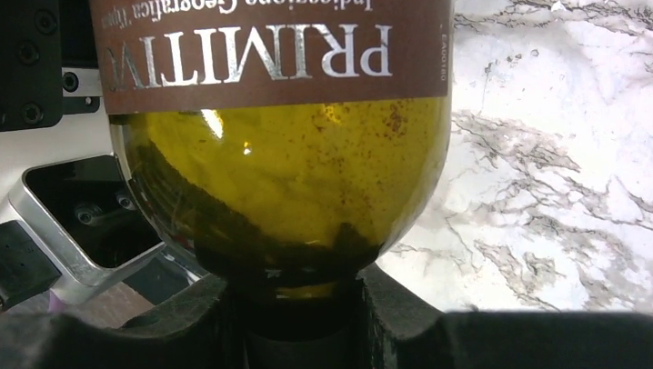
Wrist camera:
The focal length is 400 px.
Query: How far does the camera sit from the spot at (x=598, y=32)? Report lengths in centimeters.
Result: The spot at (x=598, y=32) sits about 30.8 centimeters away.
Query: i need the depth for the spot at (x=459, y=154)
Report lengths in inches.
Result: Depth: 13.5 inches.
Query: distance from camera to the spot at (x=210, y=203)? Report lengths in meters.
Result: About 0.072 meters from the camera.
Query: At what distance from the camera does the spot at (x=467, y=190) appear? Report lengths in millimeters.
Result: 344 millimeters, roughly.
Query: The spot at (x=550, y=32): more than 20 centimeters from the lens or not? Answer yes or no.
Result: Yes.
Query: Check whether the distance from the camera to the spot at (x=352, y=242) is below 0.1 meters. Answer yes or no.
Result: Yes.
